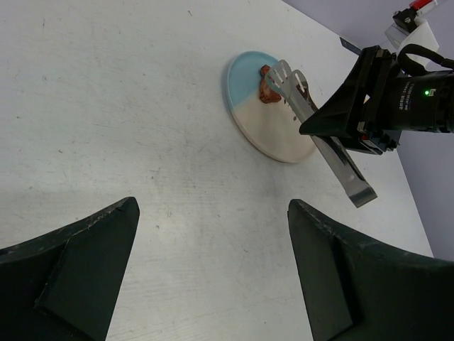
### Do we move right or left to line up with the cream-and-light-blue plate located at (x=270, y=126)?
right

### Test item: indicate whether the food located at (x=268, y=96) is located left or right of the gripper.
right

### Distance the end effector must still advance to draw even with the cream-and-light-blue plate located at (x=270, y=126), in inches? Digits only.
10.4

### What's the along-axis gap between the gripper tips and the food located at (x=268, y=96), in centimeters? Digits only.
30.3

